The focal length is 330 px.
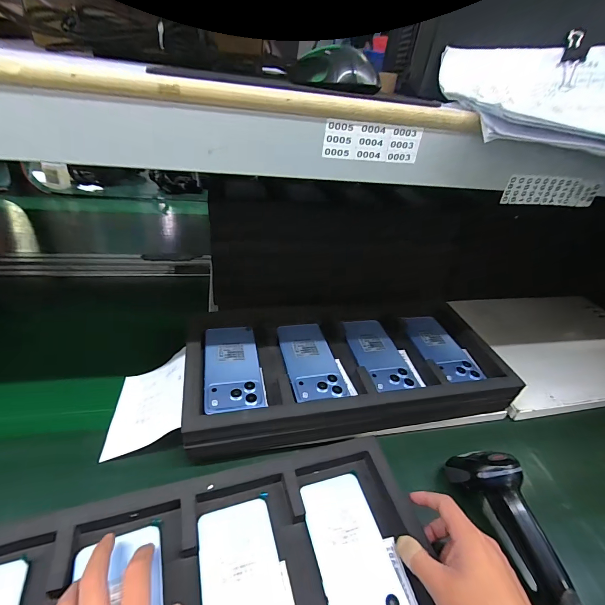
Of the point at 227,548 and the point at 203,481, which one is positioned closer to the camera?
the point at 227,548

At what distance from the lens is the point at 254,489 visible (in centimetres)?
38.4

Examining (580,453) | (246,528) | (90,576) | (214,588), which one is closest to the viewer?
(90,576)

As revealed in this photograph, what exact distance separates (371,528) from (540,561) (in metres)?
0.170

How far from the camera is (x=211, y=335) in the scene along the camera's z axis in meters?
0.500

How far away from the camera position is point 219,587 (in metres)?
0.307

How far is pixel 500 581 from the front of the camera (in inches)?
11.12

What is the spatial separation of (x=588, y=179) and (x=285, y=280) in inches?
16.68

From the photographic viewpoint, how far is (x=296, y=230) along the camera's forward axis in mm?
588

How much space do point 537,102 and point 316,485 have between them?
0.506m

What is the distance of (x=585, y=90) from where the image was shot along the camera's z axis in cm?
37.7

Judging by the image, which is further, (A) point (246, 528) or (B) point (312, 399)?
(B) point (312, 399)

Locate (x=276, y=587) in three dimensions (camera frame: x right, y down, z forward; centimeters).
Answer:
(-2.5, 27.6, 31.6)

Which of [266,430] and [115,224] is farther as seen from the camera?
[115,224]

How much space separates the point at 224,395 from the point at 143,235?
0.990 metres

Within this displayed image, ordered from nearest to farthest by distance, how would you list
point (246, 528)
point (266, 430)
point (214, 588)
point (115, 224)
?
point (214, 588), point (246, 528), point (266, 430), point (115, 224)

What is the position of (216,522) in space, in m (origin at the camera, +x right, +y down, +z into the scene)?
(-0.091, 0.234, 0.348)

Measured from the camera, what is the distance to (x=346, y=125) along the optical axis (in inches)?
10.95

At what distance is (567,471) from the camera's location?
51.0 centimetres

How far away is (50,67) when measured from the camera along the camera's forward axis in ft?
0.721

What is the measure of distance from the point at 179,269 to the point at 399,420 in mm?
567

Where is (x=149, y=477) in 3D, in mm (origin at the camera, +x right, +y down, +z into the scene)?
(-201, 230, 430)

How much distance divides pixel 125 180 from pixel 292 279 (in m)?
0.920
